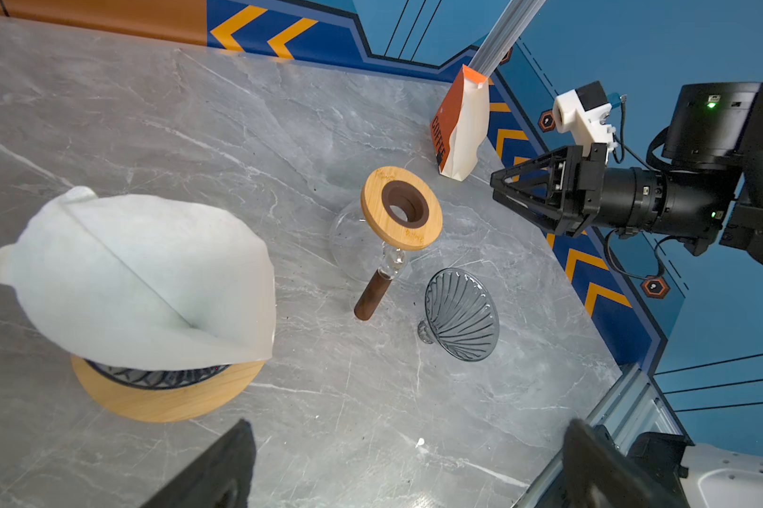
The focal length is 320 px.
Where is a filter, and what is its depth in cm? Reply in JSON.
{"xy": [131, 278], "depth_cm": 19.3}
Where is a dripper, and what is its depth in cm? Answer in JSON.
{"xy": [459, 313], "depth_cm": 43.3}
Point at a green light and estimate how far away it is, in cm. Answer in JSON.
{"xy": [711, 104], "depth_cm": 26.2}
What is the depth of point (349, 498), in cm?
31.9
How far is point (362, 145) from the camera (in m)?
0.542
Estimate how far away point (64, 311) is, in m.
0.148
